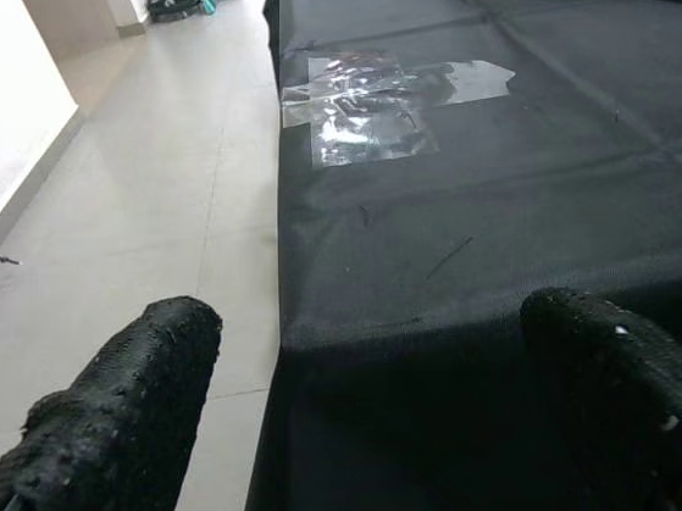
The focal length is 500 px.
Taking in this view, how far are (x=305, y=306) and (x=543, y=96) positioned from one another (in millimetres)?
194

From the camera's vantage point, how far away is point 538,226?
193 mm

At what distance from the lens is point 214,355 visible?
0.101m

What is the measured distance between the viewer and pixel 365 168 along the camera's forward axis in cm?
24.4

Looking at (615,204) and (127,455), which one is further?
(615,204)

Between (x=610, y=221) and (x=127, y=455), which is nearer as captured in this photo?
(x=127, y=455)

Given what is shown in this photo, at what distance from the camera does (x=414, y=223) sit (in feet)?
0.673

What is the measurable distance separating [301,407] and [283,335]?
2.5 centimetres

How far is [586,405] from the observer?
77 millimetres

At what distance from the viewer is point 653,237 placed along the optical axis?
17.9 centimetres

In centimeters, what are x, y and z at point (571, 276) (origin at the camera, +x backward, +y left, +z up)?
(-16.9, -7.8, -0.7)

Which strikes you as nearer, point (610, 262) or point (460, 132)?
point (610, 262)

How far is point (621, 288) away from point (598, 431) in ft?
0.346

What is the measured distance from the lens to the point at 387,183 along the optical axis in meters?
0.230

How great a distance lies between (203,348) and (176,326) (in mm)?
11

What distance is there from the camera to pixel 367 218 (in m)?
0.212

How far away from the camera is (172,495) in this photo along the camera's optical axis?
2.98 inches

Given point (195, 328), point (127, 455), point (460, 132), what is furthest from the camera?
point (460, 132)

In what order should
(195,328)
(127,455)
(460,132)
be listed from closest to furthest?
(127,455)
(195,328)
(460,132)

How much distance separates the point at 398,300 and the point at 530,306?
7.6cm

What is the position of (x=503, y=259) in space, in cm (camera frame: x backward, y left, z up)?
(-18.1, -5.9, -0.1)

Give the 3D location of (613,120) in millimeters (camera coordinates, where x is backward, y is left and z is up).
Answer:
(-250, -136, 68)

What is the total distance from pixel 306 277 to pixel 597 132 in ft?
0.531
